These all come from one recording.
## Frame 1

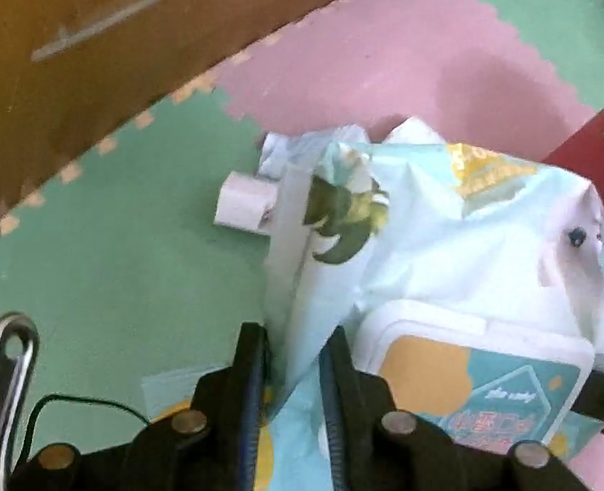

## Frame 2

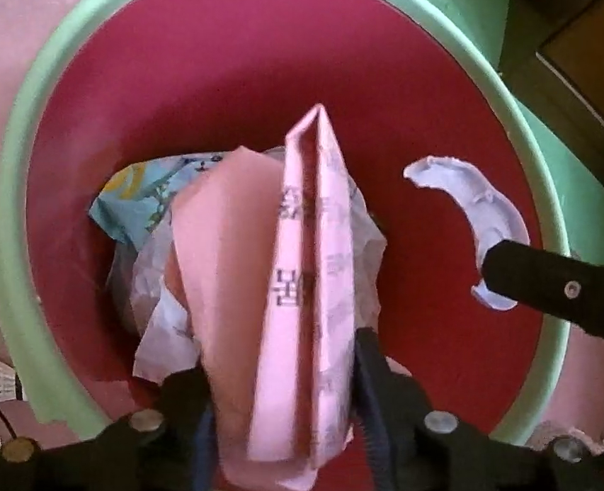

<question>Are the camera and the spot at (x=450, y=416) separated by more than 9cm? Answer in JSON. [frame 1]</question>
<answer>{"result": true}</answer>
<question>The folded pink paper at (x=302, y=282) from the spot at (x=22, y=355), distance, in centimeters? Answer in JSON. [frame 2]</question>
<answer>{"result_cm": 9.3}</answer>
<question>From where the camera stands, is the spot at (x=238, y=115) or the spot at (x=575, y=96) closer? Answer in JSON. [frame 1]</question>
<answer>{"result": "spot at (x=238, y=115)"}</answer>
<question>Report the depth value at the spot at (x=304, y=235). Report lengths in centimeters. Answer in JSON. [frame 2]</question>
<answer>{"result_cm": 10.6}</answer>
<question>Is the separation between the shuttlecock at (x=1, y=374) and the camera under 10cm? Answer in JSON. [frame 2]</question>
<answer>{"result": false}</answer>
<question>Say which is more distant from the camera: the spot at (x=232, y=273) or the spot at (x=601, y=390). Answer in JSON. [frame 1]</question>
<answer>{"result": "spot at (x=232, y=273)"}</answer>
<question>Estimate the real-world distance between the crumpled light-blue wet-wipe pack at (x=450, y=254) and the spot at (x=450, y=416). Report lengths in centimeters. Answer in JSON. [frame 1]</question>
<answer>{"result_cm": 5.8}</answer>
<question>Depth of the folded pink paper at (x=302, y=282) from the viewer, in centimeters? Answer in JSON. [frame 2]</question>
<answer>{"result_cm": 10.3}</answer>
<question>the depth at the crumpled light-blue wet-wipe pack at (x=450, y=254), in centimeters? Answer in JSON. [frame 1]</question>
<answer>{"result_cm": 13.1}</answer>
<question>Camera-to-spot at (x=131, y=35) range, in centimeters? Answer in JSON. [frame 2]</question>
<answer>{"result_cm": 15.8}</answer>
